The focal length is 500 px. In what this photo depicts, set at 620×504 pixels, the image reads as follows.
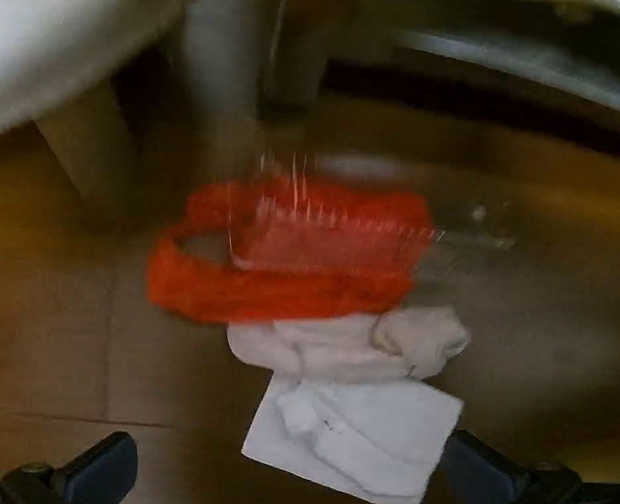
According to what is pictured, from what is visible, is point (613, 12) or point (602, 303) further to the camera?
point (602, 303)

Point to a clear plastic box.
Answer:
(330,234)

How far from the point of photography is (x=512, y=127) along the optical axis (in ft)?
1.268

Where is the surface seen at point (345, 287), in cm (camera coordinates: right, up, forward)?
(2.1, -2.1, 29.2)

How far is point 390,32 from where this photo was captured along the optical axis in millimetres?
242

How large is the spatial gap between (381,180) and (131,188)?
17.4 centimetres

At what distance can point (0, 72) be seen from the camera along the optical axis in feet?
0.464

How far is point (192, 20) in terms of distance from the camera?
358mm

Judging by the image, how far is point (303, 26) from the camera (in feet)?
0.787

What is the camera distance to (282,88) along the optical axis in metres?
0.306

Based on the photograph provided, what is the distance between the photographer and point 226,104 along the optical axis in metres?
0.346

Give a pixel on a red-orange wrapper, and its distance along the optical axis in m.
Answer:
(257,288), 0.279 m

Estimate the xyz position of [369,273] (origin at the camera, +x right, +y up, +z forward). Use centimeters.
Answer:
(3.5, -1.3, 29.3)

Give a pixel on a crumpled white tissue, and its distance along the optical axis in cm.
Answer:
(350, 347), 29.6 cm

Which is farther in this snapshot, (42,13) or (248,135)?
(248,135)

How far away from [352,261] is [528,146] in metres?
0.214

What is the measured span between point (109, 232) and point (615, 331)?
1.354 ft

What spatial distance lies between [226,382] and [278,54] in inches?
8.03

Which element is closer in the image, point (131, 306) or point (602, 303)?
point (131, 306)

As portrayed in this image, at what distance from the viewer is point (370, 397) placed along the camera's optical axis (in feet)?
0.988

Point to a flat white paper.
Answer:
(412, 417)
